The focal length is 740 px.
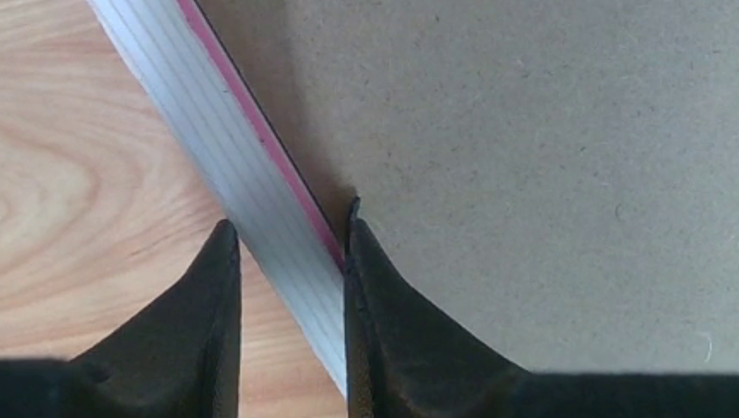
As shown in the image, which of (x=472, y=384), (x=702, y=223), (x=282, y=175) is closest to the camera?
(x=472, y=384)

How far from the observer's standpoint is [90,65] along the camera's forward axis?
0.469 ft

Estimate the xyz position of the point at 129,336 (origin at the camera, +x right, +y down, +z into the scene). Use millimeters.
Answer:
(-28, 15, 87)

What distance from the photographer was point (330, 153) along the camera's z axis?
0.494 feet

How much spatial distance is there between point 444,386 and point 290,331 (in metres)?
0.110

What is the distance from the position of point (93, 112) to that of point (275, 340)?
69 mm

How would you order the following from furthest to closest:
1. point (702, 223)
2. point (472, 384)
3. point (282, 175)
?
point (702, 223) → point (282, 175) → point (472, 384)

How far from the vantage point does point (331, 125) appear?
0.483 feet

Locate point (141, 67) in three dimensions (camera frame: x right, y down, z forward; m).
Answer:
(-0.040, -0.025, 0.126)

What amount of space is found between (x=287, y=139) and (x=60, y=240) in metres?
0.060

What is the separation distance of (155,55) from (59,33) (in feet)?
0.095

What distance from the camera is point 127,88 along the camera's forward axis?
14.6 cm

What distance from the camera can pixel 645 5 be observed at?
5.39 inches

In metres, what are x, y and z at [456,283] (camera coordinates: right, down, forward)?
(0.019, 0.016, 0.166)

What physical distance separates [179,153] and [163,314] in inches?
2.59

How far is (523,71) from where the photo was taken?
14.2cm

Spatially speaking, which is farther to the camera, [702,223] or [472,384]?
[702,223]

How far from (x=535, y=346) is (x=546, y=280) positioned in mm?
18

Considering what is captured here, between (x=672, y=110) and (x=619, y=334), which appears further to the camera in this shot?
(x=619, y=334)

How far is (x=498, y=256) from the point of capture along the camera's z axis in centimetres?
16.3

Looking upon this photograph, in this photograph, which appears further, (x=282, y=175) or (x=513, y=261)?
(x=513, y=261)

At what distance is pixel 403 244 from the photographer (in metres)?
0.161

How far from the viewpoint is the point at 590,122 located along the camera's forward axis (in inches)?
5.83
